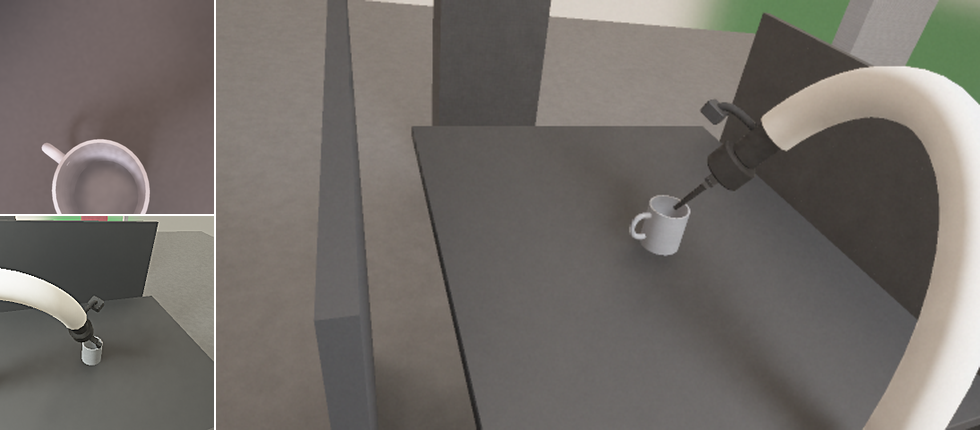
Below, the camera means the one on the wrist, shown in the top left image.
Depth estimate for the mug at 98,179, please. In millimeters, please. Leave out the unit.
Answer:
253
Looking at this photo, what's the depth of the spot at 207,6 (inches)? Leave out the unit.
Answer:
14
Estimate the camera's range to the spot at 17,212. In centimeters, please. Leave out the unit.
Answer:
25
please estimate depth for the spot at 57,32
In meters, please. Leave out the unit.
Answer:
0.36
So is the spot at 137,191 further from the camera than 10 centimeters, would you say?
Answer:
Yes.
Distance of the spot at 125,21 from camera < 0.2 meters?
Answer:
No.
